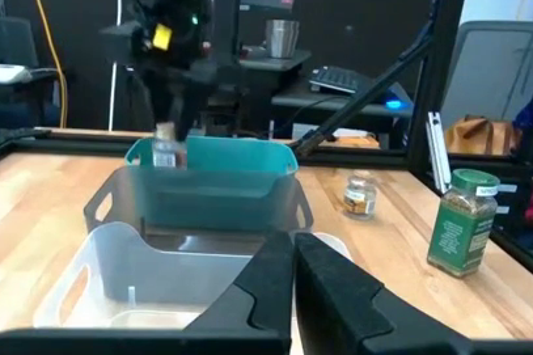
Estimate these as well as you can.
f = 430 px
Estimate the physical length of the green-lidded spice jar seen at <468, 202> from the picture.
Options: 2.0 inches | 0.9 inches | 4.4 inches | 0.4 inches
4.4 inches

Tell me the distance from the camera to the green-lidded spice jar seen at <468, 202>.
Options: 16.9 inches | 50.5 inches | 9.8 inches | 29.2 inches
16.9 inches

